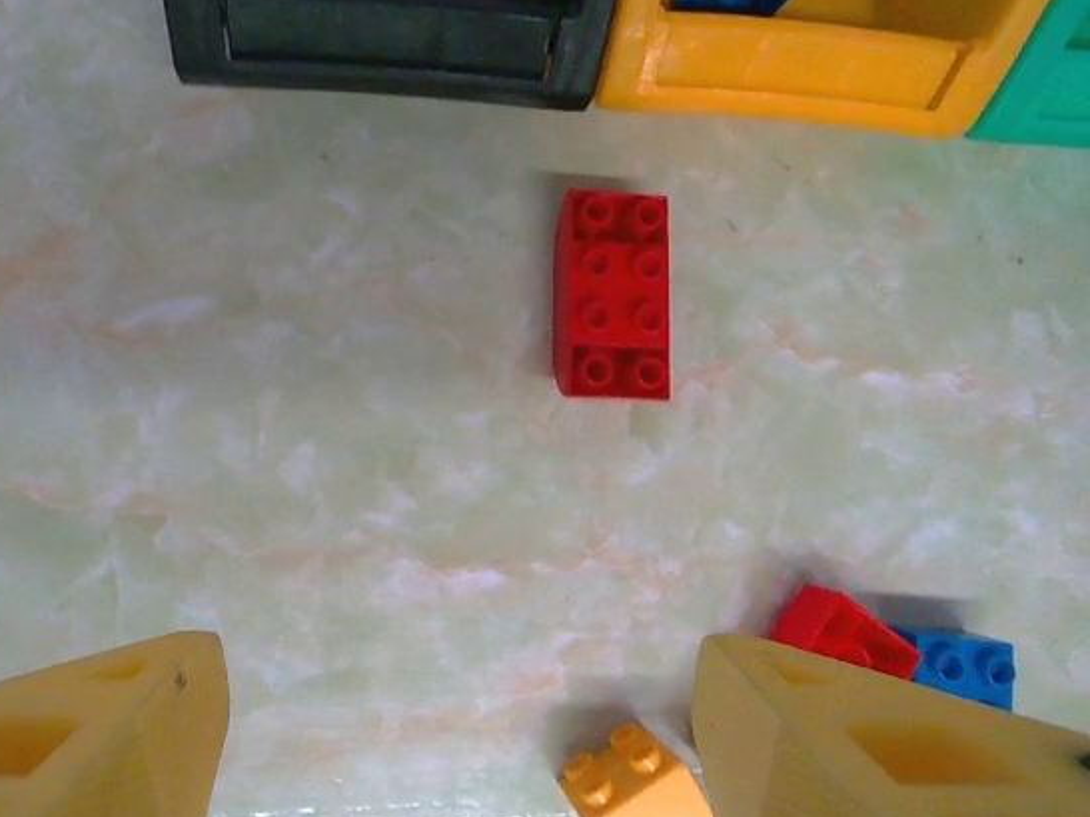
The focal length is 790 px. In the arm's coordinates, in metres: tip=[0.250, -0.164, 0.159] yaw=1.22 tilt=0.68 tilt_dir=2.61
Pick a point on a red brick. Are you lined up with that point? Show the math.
Red brick: at (611, 292)
Where the gripper would land if lowered vertically: (391, 552)
Gap right in the image ≈ 0.062 m
Gap up in the image ≈ 0.077 m
Image right, in the arm's axes = (cos(yaw), sin(yaw)) = (cos(1.22), sin(1.22)) = (0.344, 0.939)
Image up, in the arm's axes = (-sin(yaw), cos(yaw)) = (-0.939, 0.344)
Move = gap right * image right + gap up * image up = 0.062 * (0.344, 0.939) + 0.077 * (-0.939, 0.344) = (-0.051, 0.085) m
Target = tip + move = (0.250, -0.164) + (-0.051, 0.085) = (0.199, -0.079) m
Length of the move = sqrt((-0.051)^2 + 0.085^2) = 0.099 m
Lined up (within 0.02 m)? 0.099 >= 0.02, so no
